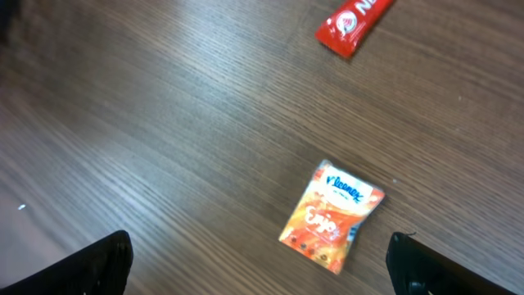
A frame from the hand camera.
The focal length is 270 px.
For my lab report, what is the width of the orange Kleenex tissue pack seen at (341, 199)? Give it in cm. 4.6 cm
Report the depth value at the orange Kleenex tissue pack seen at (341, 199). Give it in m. 0.195 m
